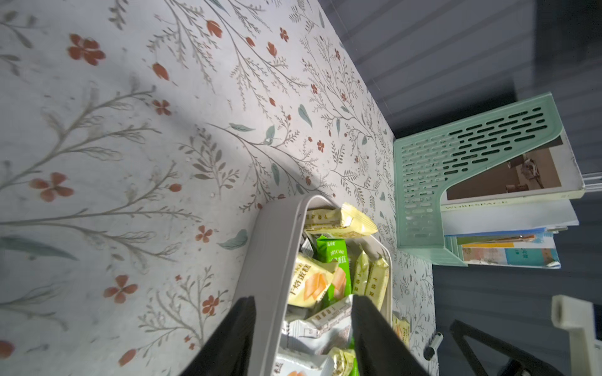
- You're trying to reach the box at 335,252. Move left or right?
- It's right for the box at 335,252.
- Forward gap along the gripper's axis between gripper tips and the box at 335,252, in centimeters?
- Approximately 12.3 cm.
